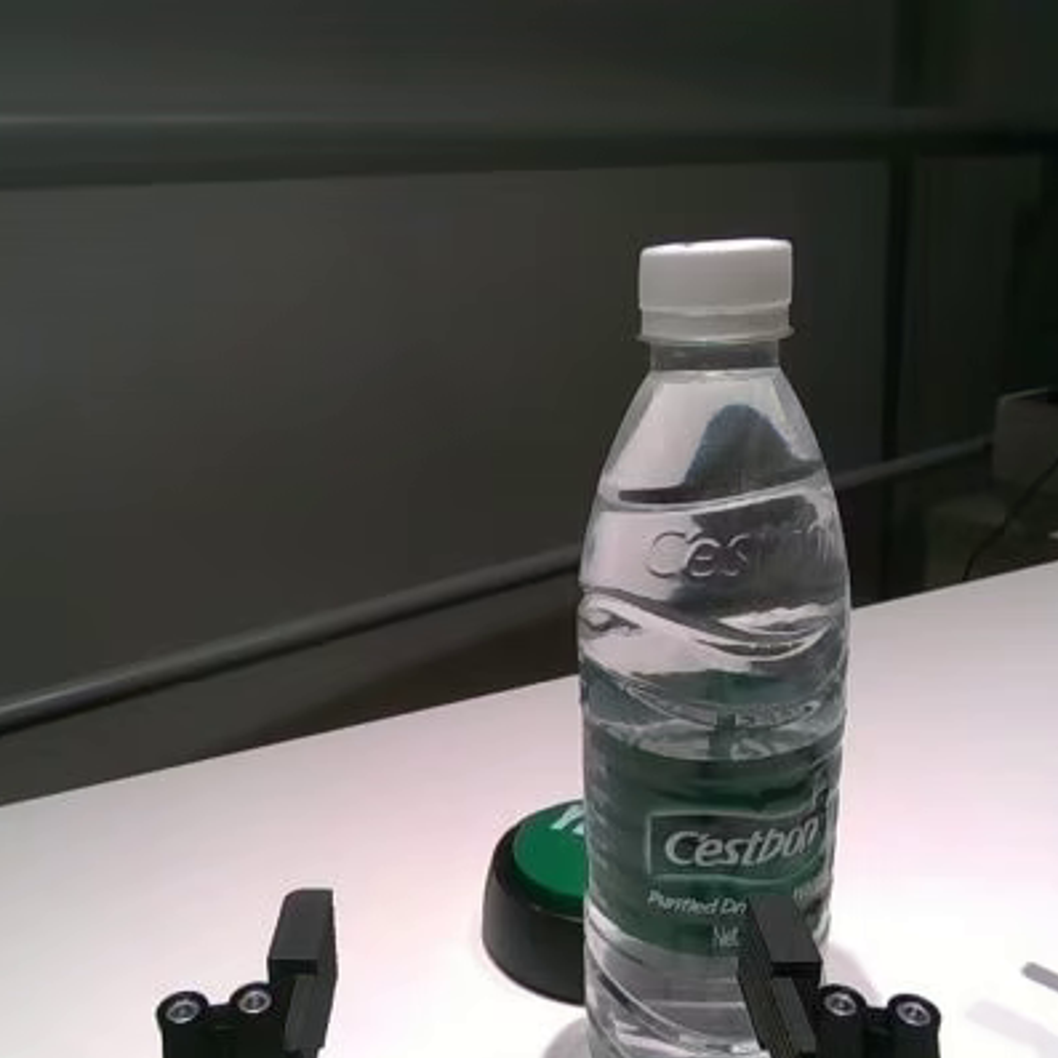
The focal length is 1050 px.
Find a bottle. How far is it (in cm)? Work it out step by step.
Pixel: (715, 566)
Endpoints: (581, 684), (842, 695)
Apparent span = sqrt((842 - 581)^2 + (695 - 684)^2) = 261 px
Physical span ≈ 6.2 cm
Distance = focal length * physical span / apparent span = 1050 * 6.2 / 261 = 24.9 cm
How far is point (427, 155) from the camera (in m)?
0.767
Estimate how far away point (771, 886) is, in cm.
25.3
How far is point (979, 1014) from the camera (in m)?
0.316
